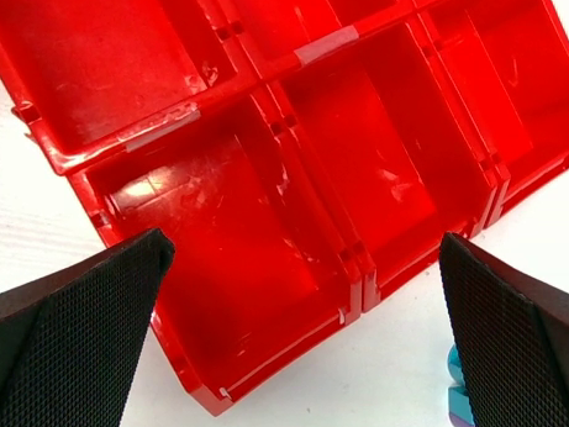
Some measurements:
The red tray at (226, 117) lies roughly 18 cm from the fingertips.
